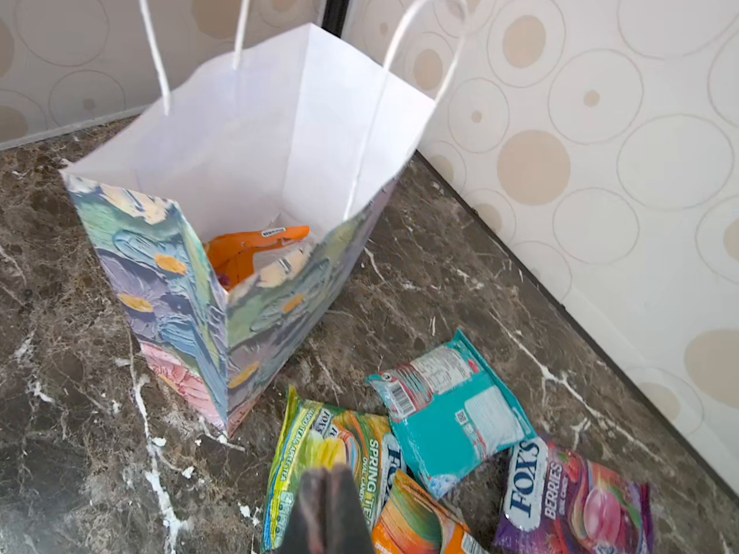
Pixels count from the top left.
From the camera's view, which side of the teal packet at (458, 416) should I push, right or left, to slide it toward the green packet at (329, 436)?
right
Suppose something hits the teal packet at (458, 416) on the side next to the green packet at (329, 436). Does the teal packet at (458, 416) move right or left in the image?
right
